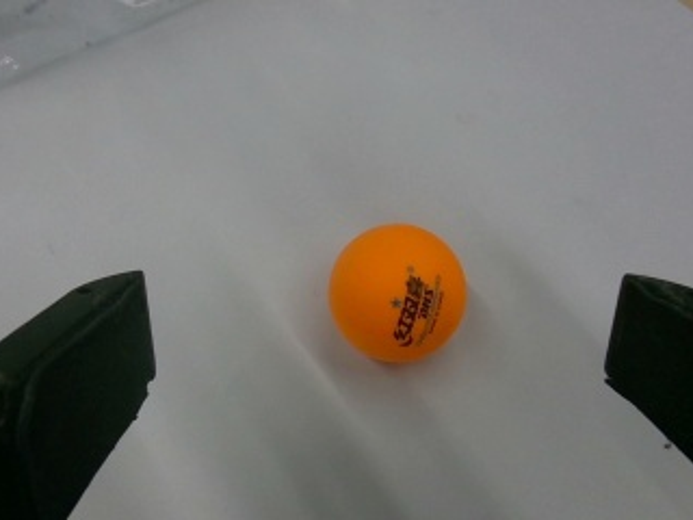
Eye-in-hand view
[request] i need the depth for the spot at (89, 154)
[reply] Maybe 17.2 centimetres.
[request] Estimate depth: the spot at (111, 196).
[reply] Roughly 16.6 centimetres.
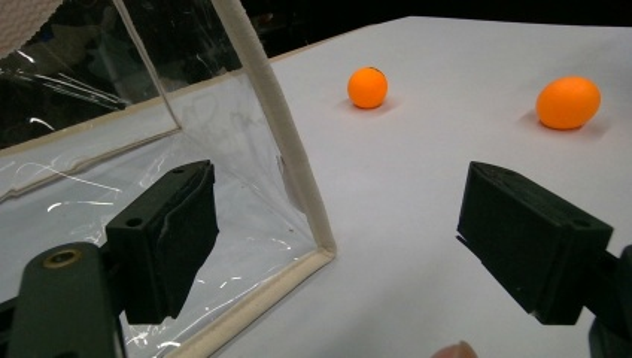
[request] i need the depth for the spot at (114, 236)
[reply] Maybe 6.8 centimetres.
[request] Estimate depth: the spot at (149, 228).
[reply] Roughly 6.9 centimetres.
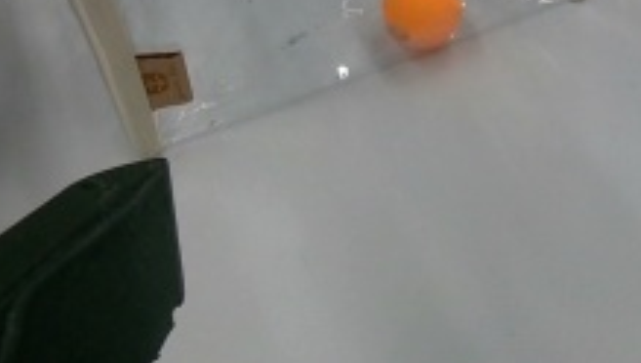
[request] i need the depth for the spot at (408, 297)
[reply] Maybe 26.7 centimetres.
[request] Estimate depth: the spot at (586, 45).
[reply] Roughly 32.0 centimetres.
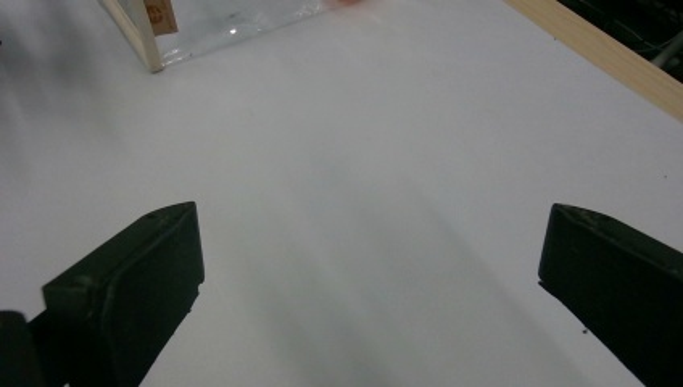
[request] i need the depth for the spot at (339, 136)
[reply] Maybe 26.1 centimetres.
[request] Estimate depth: the spot at (313, 63).
[reply] Roughly 29.7 centimetres.
